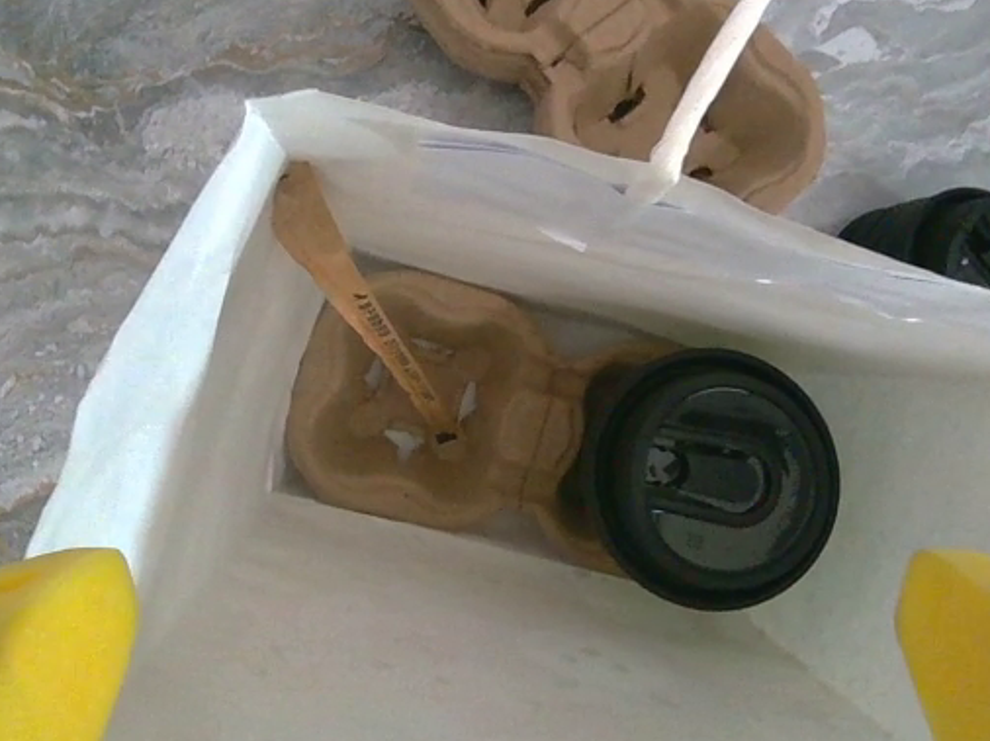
### Camera's view: is leftward or rightward the way to push the takeout coffee so it ends up touching the wooden stirrer?
a. rightward
b. leftward
b

### For a person facing the camera, which one is on their right, the brown cardboard carrier or the takeout coffee?
a. the takeout coffee
b. the brown cardboard carrier
b

### If I widen the canvas only on the side opposite where the wooden stirrer lies relative to the gripper, do I extend the left or right edge?
a. right
b. left
a

### To get the brown cardboard carrier sharp after focusing on the takeout coffee, would the focus have to move farther out?
a. no
b. yes
b

### Annotating this image, I draw a line starting at the brown cardboard carrier and ending at the gripper. Does it head right or left?
a. right
b. left
a

### With two side-by-side cameras at this spot, which would have the smaller pixel offset between views: the wooden stirrer or the brown cardboard carrier?
a. the wooden stirrer
b. the brown cardboard carrier
b

